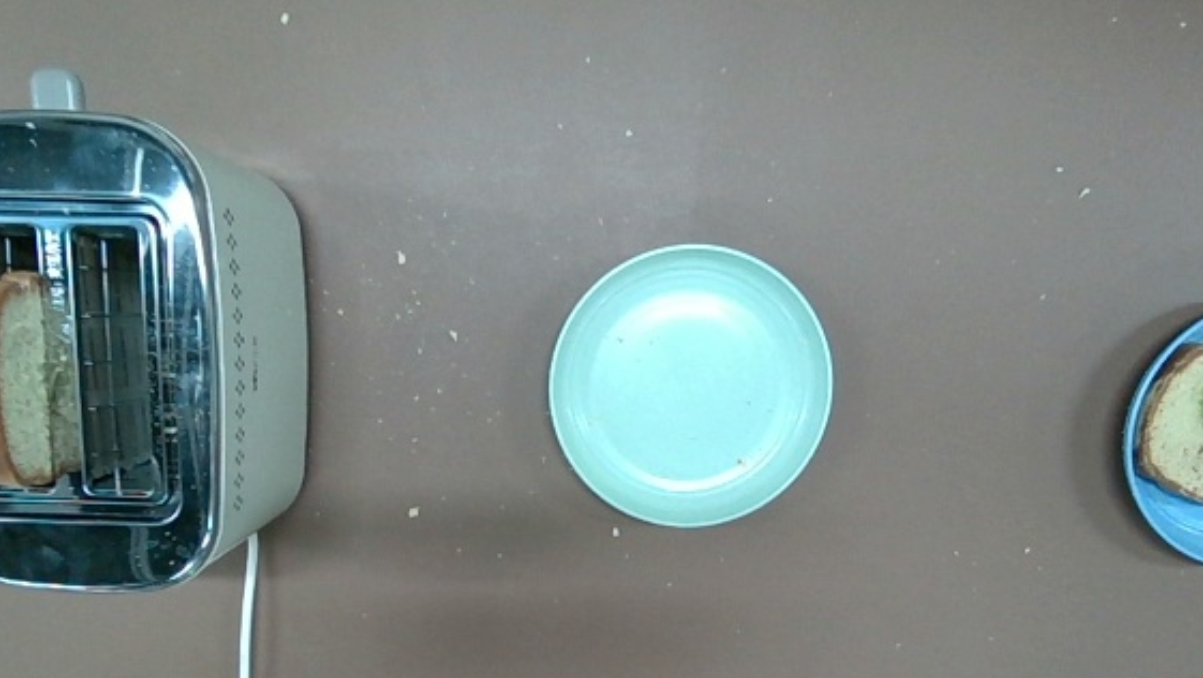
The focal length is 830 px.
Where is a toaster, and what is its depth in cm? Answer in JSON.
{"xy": [166, 249], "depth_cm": 41.4}
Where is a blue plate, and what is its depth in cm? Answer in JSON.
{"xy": [691, 367], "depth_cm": 59.8}
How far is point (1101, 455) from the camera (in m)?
0.613
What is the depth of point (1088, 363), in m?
0.602
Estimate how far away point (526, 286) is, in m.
0.595
